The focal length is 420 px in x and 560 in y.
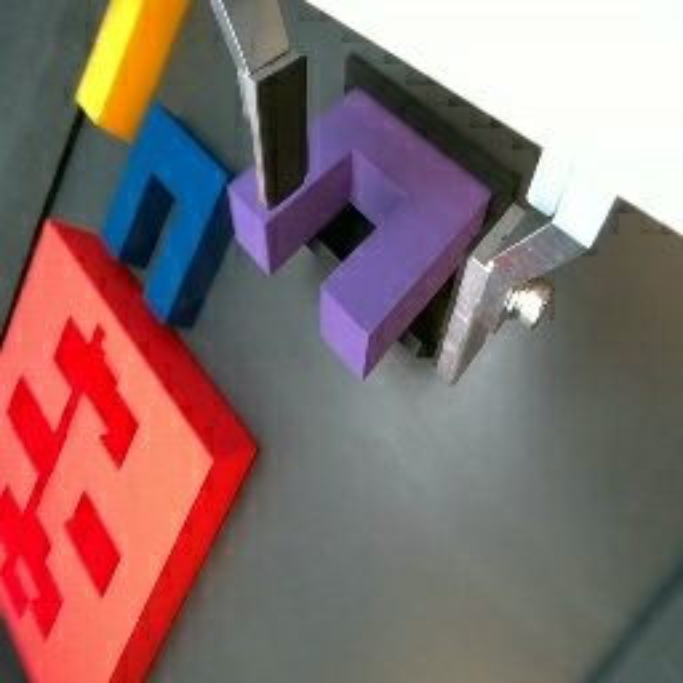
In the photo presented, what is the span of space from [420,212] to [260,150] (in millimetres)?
93

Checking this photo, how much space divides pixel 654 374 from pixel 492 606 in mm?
131

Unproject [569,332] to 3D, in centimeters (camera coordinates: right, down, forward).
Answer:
(13.2, -0.5, 23.2)

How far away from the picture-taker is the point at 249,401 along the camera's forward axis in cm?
32.2

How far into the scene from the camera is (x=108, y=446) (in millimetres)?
315

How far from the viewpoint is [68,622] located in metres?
0.324

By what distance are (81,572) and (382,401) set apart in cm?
25.3

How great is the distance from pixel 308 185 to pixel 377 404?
0.385 feet

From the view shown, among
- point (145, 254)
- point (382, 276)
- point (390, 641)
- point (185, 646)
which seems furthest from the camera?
point (145, 254)

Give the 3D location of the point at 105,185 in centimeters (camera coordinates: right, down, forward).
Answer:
(-22.2, -11.7, 40.4)

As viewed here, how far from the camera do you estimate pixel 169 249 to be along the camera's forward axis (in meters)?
0.322

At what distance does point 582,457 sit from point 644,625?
0.217 feet

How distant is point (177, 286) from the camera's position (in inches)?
12.52

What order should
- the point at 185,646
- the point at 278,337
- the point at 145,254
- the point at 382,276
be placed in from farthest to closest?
the point at 145,254 → the point at 185,646 → the point at 278,337 → the point at 382,276

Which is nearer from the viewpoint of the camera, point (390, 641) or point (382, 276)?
point (382, 276)

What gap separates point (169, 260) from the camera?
322 millimetres

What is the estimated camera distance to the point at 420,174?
0.228 metres

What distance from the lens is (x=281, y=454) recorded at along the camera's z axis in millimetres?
309

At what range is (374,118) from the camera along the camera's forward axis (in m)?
0.247

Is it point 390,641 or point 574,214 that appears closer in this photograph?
point 574,214

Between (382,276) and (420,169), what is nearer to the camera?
(382,276)

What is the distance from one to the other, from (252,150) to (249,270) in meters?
0.072

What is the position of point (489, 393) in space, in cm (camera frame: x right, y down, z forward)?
(9.3, 2.2, 24.9)
